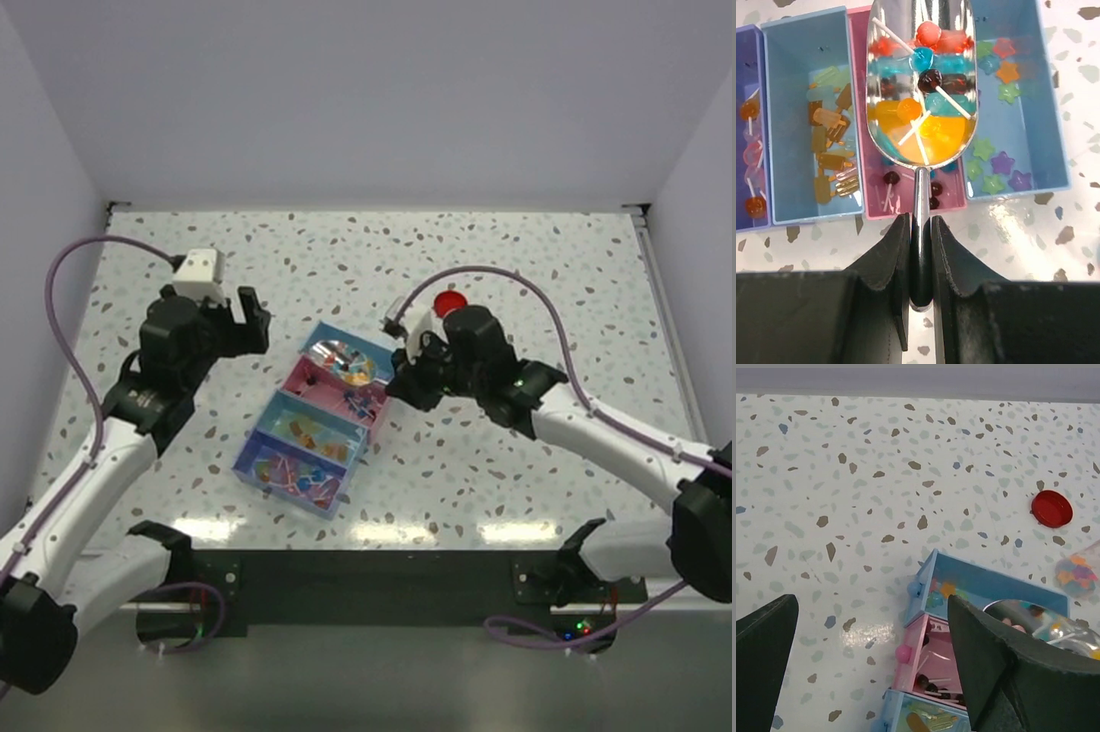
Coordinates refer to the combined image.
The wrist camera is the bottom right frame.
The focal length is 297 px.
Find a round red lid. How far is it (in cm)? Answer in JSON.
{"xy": [1052, 507], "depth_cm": 47.5}
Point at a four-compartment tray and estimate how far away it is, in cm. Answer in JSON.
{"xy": [997, 576], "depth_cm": 33.9}
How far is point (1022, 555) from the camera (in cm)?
43.2
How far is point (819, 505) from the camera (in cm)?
40.9
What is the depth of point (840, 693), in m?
0.321
